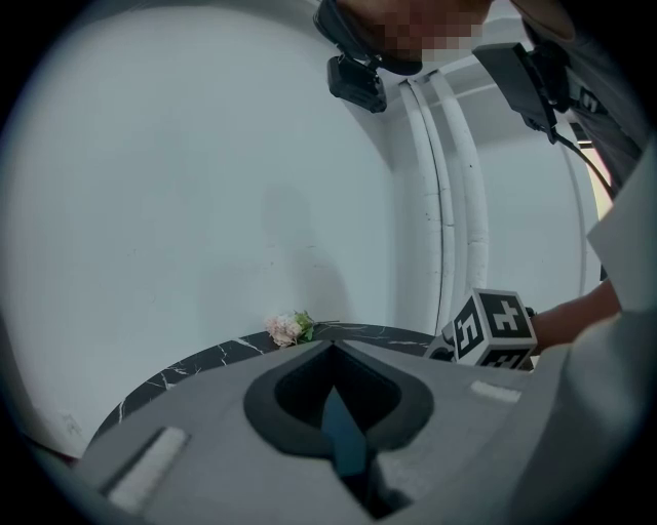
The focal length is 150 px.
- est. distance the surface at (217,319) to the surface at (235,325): 2.3 inches
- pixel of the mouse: not in view
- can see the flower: true
